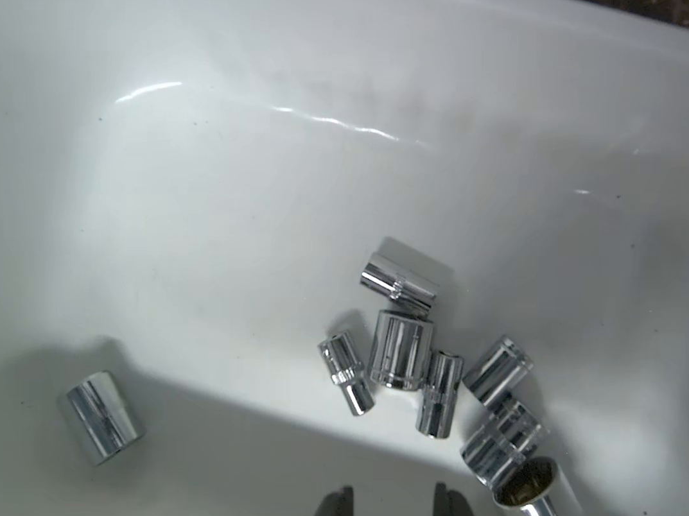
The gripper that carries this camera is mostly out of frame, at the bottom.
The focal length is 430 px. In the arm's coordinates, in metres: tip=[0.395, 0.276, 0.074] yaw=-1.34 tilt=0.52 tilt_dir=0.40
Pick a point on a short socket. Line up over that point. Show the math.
Short socket: at (404, 335)
Spot straight below the gripper: (406, 423)
Gap right in the image ≈ 0.001 m
Gap up in the image ≈ 0.029 m
Image right, in the arm's axes = (cos(yaw), sin(yaw)) = (cos(-1.34), sin(-1.34)) = (0.229, -0.973)
Image up, in the arm's axes = (-sin(yaw), cos(yaw)) = (0.973, 0.229)
Move = gap right * image right + gap up * image up = 0.001 * (0.229, -0.973) + 0.029 * (0.973, 0.229) = (0.028, 0.006) m
New position = tip + move = (0.395, 0.276) + (0.028, 0.006) = (0.423, 0.282) m
Length of the move = sqrt(0.028^2 + 0.006^2) = 0.029 m
Lined up before the move (within 0.02 m)? 0.029 >= 0.02, so no
